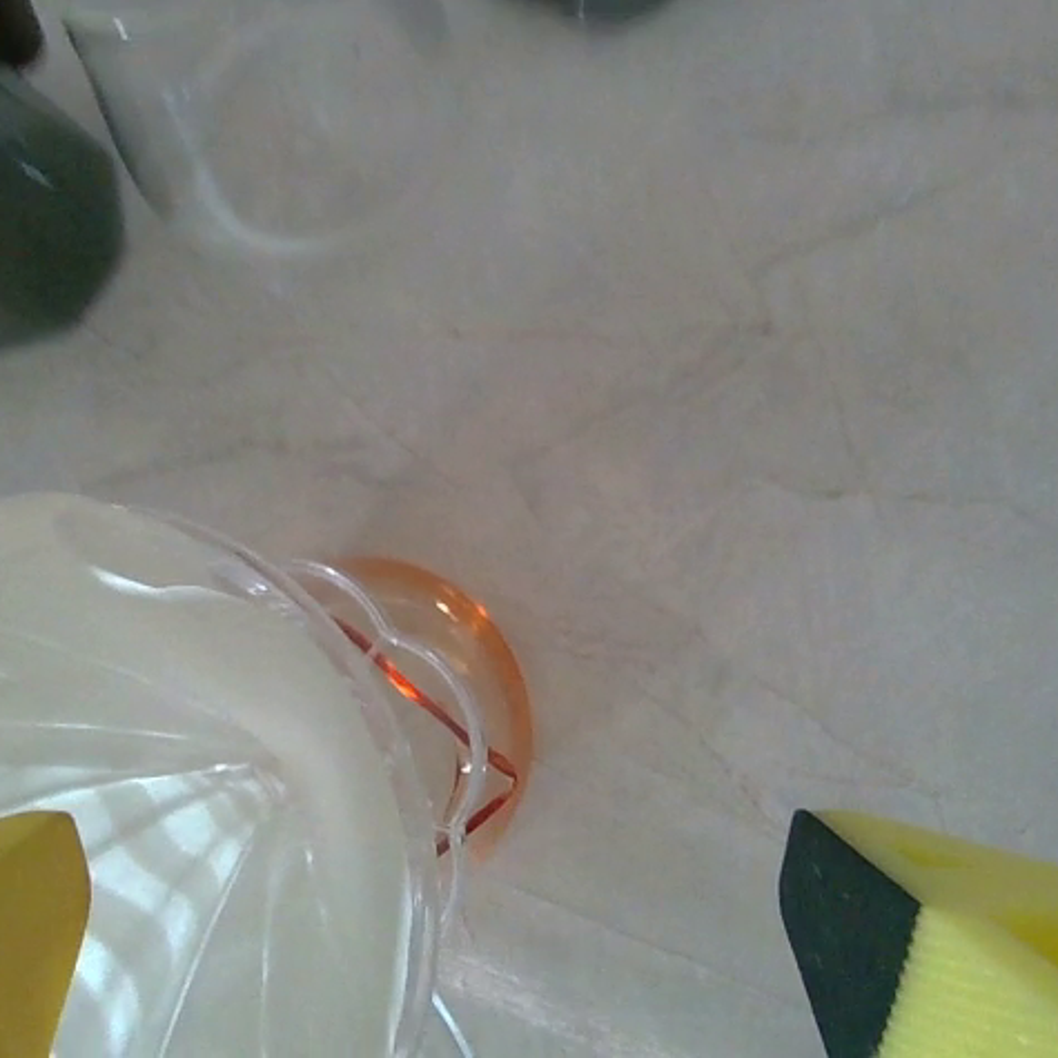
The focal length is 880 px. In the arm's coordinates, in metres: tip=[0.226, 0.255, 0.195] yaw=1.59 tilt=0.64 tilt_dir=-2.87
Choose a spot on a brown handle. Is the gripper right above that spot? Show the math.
Brown handle: pixel (14, 45)
Going straight down, the gripper lands at: (545, 732)
Offset right in the picture ≈ -0.141 m
Offset up in the picture ≈ 0.201 m
Picture right, in the arm's axes = (cos(yaw), sin(yaw)) = (cos(1.59), sin(1.59)) = (-0.019, 1.000)
Picture up, in the arm's axes = (-sin(yaw), cos(yaw)) = (-1.000, -0.019)
Move = offset right × picture right + offset up × picture up = -0.141 × (-0.019, 1.000) + 0.201 × (-1.000, -0.019) = (-0.198, -0.145) m
Target = tip + move = (0.226, 0.255) + (-0.198, -0.145) = (0.028, 0.110) m
Distance to move = √((-0.198)² + (-0.145)²) = 0.245 m
Lined up (within 0.02 m)? 0.245 ≥ 0.02, so no
